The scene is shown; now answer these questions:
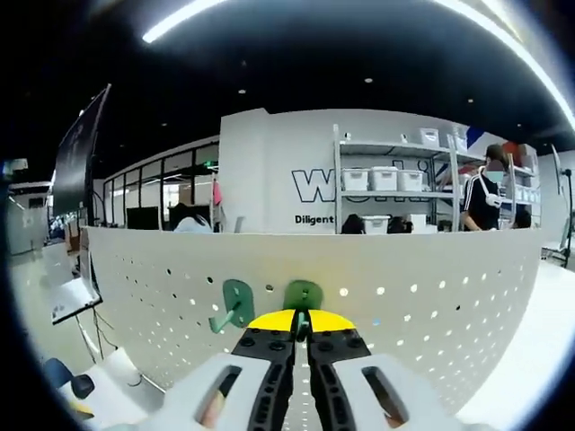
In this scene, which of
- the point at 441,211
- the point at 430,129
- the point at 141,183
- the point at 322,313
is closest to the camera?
the point at 322,313

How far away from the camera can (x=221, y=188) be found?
8.453ft

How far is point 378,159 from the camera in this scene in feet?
7.73

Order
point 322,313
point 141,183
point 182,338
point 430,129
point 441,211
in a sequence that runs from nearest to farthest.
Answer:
point 322,313 → point 182,338 → point 430,129 → point 441,211 → point 141,183

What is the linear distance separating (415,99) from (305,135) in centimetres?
175.9

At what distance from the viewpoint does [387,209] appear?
7.930 feet

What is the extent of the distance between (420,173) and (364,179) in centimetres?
69.8

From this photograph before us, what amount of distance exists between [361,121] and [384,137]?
1.342 ft

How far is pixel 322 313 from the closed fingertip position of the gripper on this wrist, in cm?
2.2

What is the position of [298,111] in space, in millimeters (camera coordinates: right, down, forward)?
(2, -1632, 2509)

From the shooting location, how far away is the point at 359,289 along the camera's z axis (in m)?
0.12

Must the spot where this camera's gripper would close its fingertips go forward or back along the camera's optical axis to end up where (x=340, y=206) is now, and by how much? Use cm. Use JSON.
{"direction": "forward", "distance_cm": 184.6}

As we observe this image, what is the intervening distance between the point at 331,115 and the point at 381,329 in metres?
2.86

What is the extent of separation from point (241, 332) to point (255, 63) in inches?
92.34

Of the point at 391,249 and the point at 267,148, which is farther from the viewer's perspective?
the point at 267,148

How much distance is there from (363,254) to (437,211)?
2.90 m

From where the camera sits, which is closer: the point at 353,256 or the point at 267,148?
the point at 353,256

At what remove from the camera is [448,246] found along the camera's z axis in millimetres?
102

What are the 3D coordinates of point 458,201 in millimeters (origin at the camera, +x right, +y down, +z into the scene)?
(1774, -214, 1547)

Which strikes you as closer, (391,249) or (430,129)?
(391,249)

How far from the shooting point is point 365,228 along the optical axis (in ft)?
6.68

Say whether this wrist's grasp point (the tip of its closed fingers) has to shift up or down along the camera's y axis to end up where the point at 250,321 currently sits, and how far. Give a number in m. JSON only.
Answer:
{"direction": "down", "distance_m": 0.025}

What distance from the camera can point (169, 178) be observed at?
3.43 meters

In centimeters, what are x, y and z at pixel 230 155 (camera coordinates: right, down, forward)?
(-99.2, -94.9, 253.0)

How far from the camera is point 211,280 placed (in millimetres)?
133

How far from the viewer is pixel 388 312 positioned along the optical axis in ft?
0.37

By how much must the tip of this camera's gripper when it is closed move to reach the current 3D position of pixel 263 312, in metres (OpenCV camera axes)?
(-0.037, 0.013, 0.000)
